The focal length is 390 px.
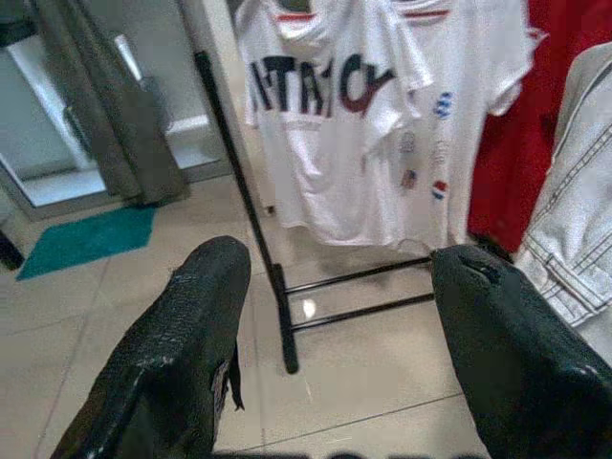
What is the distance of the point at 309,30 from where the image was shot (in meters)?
0.634

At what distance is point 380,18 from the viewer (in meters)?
0.571

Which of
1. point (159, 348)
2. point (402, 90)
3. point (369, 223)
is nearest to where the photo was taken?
point (159, 348)

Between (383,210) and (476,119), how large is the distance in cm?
23.6

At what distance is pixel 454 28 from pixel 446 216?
0.364 meters

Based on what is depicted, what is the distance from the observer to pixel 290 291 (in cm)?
113.8

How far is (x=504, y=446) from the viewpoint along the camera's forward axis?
0.226 feet

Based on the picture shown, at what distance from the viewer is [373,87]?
625 millimetres

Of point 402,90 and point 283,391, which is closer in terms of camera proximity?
point 402,90

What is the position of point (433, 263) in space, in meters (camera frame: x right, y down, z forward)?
(0.033, 0.009, 0.102)

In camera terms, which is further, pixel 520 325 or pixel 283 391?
pixel 283 391

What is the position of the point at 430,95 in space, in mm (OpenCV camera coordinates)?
(223, -245, 713)

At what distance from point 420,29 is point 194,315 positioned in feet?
2.395

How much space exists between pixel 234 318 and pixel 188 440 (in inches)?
0.98

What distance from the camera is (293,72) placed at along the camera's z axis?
713 millimetres

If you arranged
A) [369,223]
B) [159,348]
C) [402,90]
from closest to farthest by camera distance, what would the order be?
[159,348]
[402,90]
[369,223]

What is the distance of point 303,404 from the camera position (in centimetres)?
87.9

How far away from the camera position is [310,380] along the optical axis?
36.18 inches

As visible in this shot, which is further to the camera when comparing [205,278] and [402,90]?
[402,90]

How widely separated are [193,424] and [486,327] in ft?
0.177

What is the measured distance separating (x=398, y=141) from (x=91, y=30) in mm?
1028

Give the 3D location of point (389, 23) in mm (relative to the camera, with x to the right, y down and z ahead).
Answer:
(117, -297, 562)

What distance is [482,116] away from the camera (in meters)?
0.696
